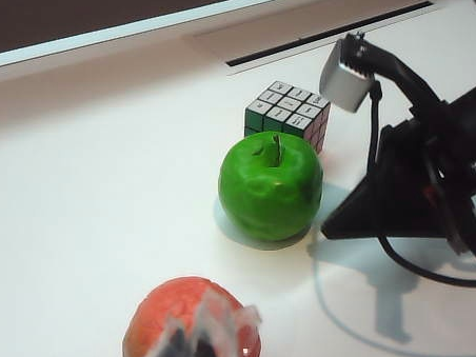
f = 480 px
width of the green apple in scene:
7.5cm
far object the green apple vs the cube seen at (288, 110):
The cube
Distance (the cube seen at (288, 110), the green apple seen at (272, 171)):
8.9cm
